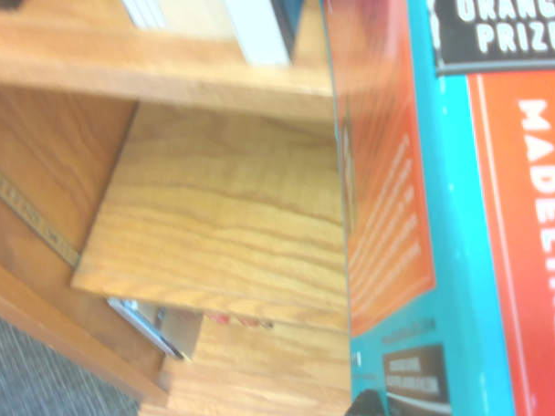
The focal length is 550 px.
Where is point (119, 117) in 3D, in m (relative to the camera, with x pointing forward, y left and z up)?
(0.632, 0.181, 0.104)

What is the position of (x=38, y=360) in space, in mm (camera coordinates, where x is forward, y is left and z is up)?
(1039, 442, -283)

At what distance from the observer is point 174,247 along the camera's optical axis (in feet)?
1.911

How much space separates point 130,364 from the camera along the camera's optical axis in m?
0.781

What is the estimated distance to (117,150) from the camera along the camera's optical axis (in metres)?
0.639

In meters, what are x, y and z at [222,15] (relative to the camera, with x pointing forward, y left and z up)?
(0.230, 0.023, 0.080)

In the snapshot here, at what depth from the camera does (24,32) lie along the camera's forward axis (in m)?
0.253

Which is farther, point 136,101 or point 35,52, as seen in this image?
point 136,101

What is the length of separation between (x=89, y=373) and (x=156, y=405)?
198mm

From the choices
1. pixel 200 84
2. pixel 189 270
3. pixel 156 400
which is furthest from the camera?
pixel 156 400

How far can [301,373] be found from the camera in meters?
0.892

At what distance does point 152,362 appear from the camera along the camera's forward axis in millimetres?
873

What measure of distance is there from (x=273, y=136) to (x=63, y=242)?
9.93 inches

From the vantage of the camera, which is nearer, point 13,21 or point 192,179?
point 13,21

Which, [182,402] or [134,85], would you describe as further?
[182,402]

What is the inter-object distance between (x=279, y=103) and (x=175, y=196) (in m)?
0.392

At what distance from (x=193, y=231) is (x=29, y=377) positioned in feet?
2.086

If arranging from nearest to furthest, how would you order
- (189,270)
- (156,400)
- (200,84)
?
1. (200,84)
2. (189,270)
3. (156,400)

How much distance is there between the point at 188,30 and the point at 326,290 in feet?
1.172

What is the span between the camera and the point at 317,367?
2.931ft

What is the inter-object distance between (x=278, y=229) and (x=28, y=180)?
24.3 centimetres

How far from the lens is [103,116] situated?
1.965 feet

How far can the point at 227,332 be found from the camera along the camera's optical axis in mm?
924
